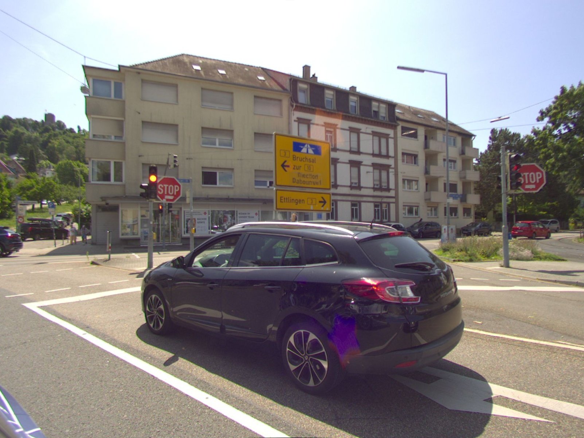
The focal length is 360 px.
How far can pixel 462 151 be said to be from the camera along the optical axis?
150 ft

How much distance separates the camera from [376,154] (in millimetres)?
36739

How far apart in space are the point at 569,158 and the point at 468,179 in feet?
45.0

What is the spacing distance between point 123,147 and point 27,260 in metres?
12.3

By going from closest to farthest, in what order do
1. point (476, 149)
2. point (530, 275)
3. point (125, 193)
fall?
point (530, 275), point (125, 193), point (476, 149)

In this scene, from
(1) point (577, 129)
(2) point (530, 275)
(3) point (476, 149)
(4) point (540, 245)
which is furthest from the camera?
(3) point (476, 149)

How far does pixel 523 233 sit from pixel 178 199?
30.1m

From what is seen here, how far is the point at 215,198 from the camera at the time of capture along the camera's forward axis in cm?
2798

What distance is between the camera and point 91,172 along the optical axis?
25.3m

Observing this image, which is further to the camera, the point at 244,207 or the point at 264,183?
the point at 264,183

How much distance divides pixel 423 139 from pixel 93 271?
37069 millimetres

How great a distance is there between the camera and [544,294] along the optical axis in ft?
23.8

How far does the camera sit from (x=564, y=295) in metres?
7.00

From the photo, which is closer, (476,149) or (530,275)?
(530,275)

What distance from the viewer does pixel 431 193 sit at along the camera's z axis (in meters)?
39.5

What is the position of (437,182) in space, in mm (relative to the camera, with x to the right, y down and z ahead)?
(16681, -4038, 41720)

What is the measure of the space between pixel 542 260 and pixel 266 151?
21335mm

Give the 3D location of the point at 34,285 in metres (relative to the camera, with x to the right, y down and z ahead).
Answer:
(-6.54, 1.63, 9.26)

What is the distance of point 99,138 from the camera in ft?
84.6

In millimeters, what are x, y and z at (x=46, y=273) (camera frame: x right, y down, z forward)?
(-7692, 1650, 11404)

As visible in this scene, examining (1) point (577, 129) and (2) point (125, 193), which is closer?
(2) point (125, 193)

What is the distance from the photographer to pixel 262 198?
29.6 metres

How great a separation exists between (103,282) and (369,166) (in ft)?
98.0
